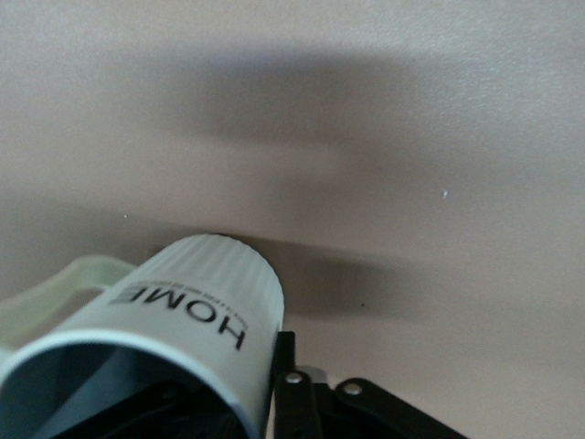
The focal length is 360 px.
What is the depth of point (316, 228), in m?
0.178
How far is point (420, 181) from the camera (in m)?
0.161
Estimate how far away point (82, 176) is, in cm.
19.2
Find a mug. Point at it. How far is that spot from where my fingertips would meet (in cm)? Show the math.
Where the fingertips would meet: at (271, 349), depth ≈ 16.4 cm
Mug: at (192, 317), depth ≈ 11.8 cm
Ahead = object depth - fingertip depth = 11.8 - 16.4 = -4.6 cm
Right of the fingertips ≈ -2.3 cm
Down from the fingertips ≈ -2.7 cm
Distance = √(ahead² + right² + down²) = √((-4.6)² + (-2.3)² + (-2.7)²) = 5.8 cm
